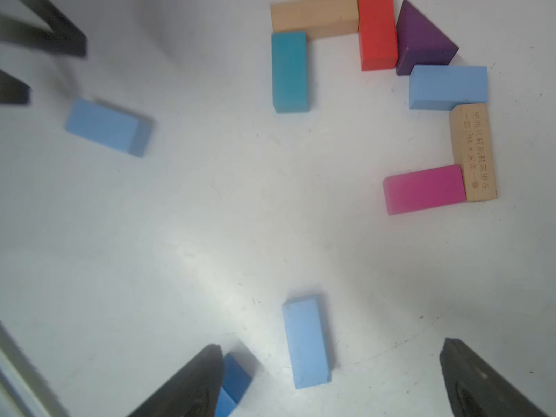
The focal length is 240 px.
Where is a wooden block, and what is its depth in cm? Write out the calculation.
Location: (469, 117)
Edges: (467, 104), (478, 200)
Size in pixels = sqrt((478 - 467)^2 + (200 - 104)^2) = 97 px
Real size ≈ 7.1 cm
Distance from the camera = focal length * real size / size in pixels = 240 * 7.1 / 97 = 17.6 cm
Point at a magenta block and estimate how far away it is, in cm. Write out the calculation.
Location: (431, 188)
Edges: (385, 196), (463, 182)
Size in pixels = sqrt((463 - 385)^2 + (196 - 182)^2) = 79 px
Real size ≈ 6.0 cm
Distance from the camera = focal length * real size / size in pixels = 240 * 6.0 / 79 = 18.2 cm
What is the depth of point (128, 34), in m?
0.213
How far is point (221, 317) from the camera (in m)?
0.192
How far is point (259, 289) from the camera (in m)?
0.193
